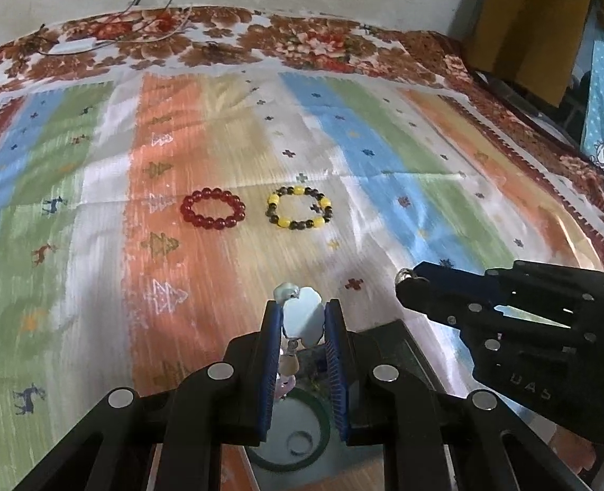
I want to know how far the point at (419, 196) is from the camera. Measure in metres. roughly 0.476 m
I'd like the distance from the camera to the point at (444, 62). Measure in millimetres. roughly 978 mm
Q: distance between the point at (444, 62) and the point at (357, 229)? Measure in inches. roughly 38.7 in
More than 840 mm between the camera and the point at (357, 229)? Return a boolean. false
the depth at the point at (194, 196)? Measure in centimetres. roughly 38.0 cm
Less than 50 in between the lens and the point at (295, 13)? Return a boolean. true
